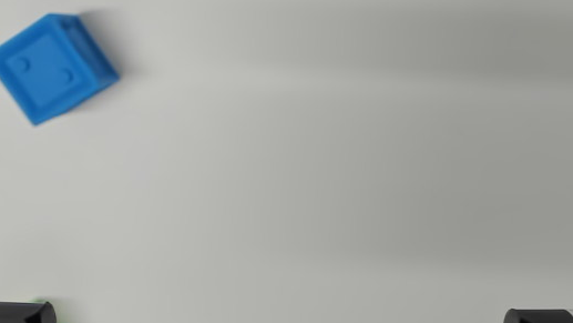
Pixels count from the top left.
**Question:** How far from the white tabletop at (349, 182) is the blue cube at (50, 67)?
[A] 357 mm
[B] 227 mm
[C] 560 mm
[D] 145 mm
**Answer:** B

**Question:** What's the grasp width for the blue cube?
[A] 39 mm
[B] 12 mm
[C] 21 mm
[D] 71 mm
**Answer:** D

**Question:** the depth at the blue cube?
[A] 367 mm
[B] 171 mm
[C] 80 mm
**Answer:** A

